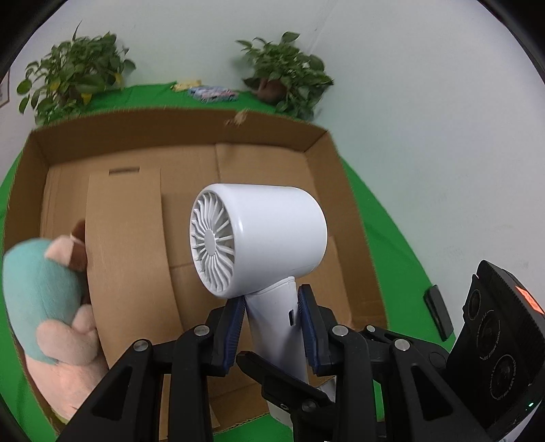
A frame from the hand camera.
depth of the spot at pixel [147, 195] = 16.8 centimetres
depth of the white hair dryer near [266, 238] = 9.1 centimetres
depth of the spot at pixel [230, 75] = 79.6 centimetres
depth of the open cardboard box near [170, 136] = 23.1 centimetres
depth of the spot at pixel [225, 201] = 9.0 centimetres
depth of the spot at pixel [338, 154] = 31.5 centimetres
